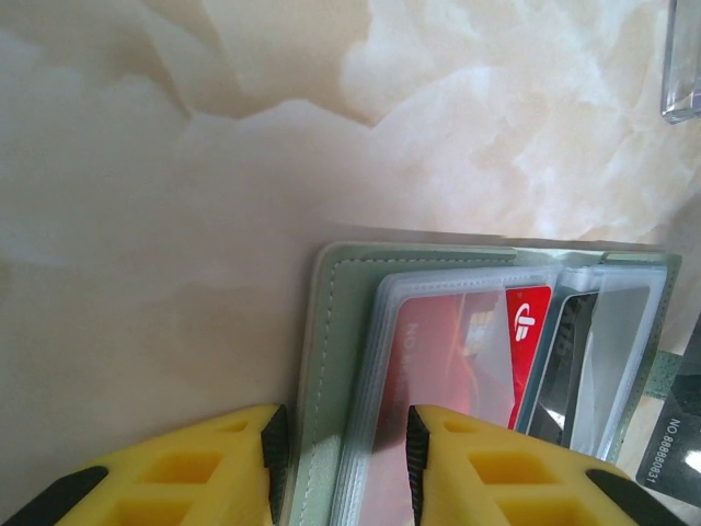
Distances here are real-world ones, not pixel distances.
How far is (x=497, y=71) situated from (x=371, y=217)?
0.145 feet

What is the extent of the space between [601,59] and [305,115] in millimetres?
88

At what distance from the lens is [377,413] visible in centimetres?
9.6

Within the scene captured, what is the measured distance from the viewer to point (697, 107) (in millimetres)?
131

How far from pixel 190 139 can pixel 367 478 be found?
0.273 ft

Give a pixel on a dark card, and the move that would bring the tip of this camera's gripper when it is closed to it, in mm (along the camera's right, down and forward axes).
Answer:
[559, 363], offset (66, -4, 39)

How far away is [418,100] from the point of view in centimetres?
8.7

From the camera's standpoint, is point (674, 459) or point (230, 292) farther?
point (674, 459)

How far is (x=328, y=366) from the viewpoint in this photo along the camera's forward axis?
90mm

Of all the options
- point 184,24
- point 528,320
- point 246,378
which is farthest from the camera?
point 528,320

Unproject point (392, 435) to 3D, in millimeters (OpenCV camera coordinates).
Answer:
(12, 40, 101)

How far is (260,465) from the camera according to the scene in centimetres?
7.3

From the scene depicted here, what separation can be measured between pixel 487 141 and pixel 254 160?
0.186 feet

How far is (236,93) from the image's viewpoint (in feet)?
0.226

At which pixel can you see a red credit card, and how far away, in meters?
(460, 351), 0.104 meters

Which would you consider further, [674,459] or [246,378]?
[674,459]

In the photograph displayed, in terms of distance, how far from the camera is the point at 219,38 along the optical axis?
66mm

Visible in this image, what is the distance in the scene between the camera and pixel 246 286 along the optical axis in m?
0.080

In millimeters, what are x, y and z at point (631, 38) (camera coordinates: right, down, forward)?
(78, -62, 116)
